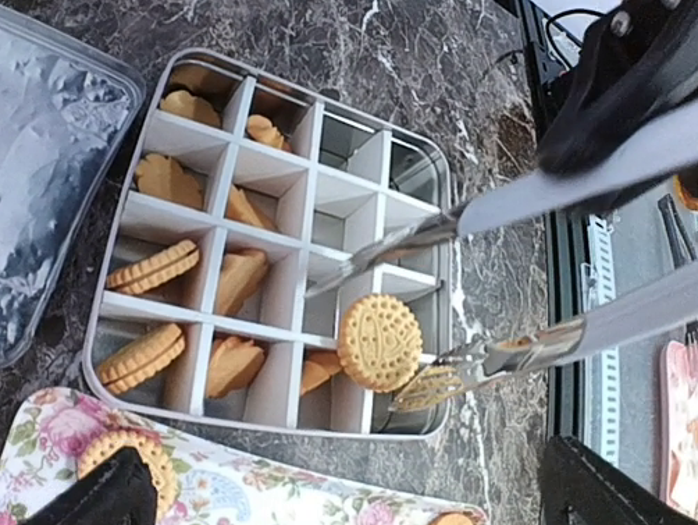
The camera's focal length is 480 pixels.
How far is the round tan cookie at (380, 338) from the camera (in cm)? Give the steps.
True span ≈ 4.6 cm
Opposite edges: (380, 295), (380, 390)
Span in the image = 390 - 295 = 95 px
Distance from the camera = focal length * true span / span in the image = 480 * 4.6 / 95 = 23.2 cm
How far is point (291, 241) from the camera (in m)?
0.231
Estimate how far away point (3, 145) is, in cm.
21.5
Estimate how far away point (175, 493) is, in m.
0.203
